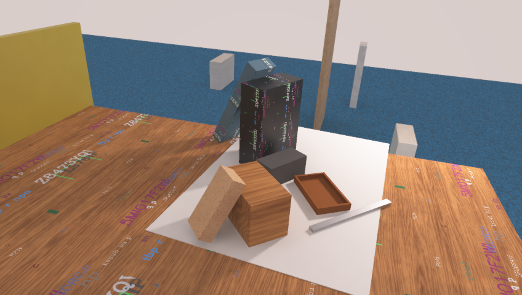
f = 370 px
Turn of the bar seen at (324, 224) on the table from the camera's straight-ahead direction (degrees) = 59
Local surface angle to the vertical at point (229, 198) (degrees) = 0
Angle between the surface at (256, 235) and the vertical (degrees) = 0
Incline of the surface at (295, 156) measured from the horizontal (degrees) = 1
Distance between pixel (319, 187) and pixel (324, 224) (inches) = 5
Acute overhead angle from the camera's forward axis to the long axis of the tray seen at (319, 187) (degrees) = 18
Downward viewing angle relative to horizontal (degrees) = 27
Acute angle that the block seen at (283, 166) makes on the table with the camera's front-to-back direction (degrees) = 49
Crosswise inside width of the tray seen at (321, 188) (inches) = 2
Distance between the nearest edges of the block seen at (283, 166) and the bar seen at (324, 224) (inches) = 5
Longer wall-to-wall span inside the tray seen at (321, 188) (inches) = 4
